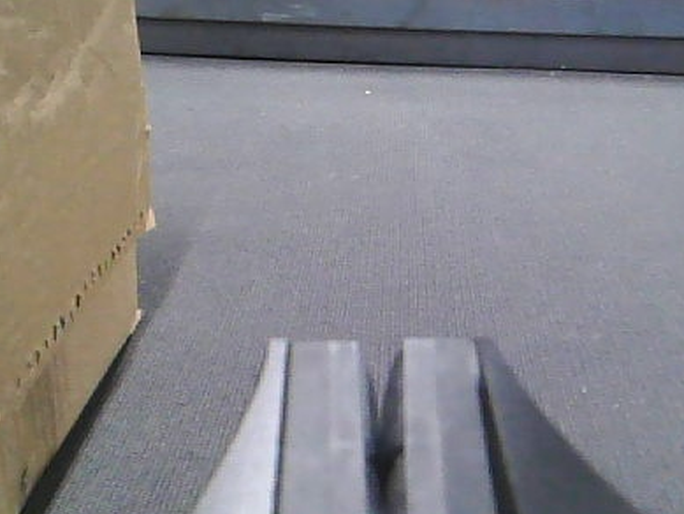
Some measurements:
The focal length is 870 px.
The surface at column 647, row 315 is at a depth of 18.1in.
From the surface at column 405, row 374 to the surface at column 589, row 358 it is 13.4in.
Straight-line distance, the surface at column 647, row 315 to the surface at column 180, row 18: 28.0in.
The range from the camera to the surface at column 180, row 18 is 39.3in.
